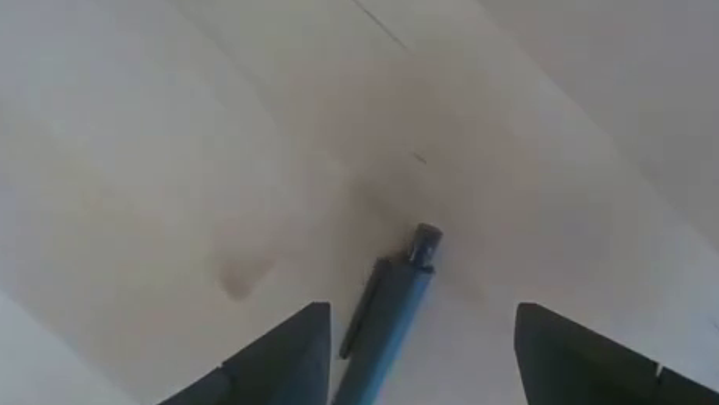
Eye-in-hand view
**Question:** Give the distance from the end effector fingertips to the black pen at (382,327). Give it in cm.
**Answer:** 2

